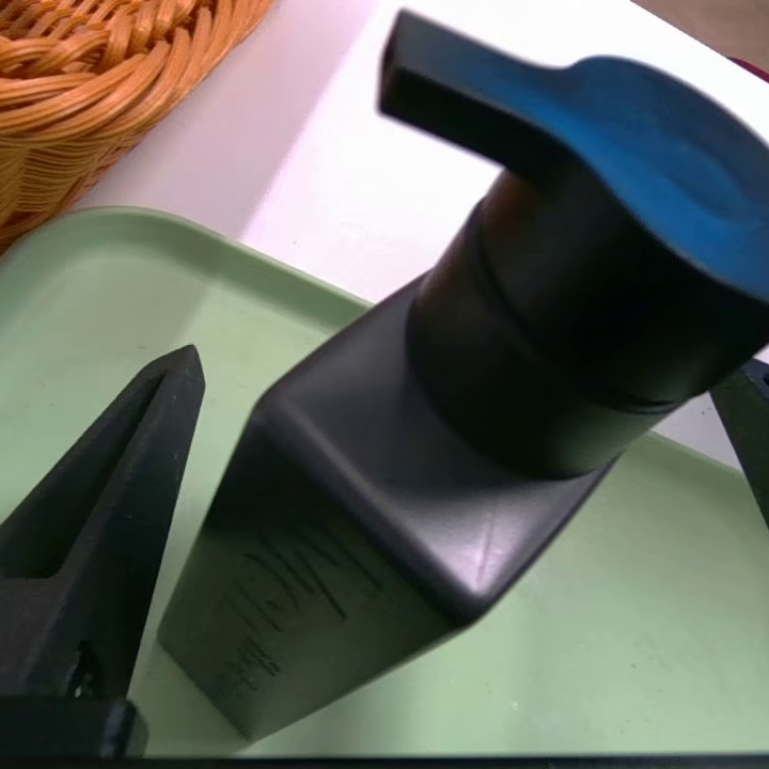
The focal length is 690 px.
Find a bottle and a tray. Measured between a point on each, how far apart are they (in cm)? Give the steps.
Bottle: at (637, 260), depth ≈ 5.4 cm
Tray: at (642, 653), depth ≈ 19.5 cm
Offset in the image plane ≈ 9.8 cm
Depth offset = 19.5 − 5.4 = 14.1 cm
Straight-line distance = √(offset in the image plane² + depth offset²) = √(9.8² + 14.1²) = 17.2 cm
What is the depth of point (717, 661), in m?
0.20
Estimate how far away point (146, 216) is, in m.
0.19
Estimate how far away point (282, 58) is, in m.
0.28
